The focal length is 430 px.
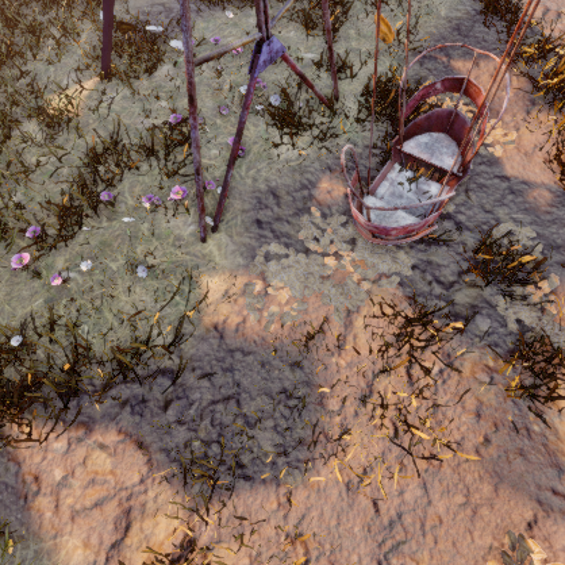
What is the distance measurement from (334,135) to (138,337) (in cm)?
371

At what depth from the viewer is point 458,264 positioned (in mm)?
4989

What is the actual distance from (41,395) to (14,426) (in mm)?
322

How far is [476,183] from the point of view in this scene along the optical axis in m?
5.70

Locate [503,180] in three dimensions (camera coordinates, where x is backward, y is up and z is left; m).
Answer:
(-5.67, 1.43, -3.08)

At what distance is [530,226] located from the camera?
5245 millimetres

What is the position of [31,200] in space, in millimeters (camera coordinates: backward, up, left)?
(-5727, 1084, 3194)

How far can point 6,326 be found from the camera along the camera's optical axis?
15.1 ft

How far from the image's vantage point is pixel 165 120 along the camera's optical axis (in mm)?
6195

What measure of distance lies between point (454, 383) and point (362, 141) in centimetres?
350

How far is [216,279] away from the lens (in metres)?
5.01

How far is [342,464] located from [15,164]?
16.9 ft

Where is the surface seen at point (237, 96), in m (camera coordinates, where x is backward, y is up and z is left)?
(-6.47, 2.89, 0.68)

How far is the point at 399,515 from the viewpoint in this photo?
4.05 meters

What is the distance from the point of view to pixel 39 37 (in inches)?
287

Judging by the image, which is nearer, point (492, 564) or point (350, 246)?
point (492, 564)

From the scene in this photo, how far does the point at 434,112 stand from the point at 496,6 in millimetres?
2821

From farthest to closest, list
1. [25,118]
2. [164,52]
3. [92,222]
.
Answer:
[164,52] → [25,118] → [92,222]

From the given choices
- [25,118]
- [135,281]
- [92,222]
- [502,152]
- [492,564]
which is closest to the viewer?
[492,564]

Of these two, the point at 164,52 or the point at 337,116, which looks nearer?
the point at 337,116

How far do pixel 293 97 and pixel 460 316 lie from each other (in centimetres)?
403

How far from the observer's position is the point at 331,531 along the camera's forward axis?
3882 millimetres
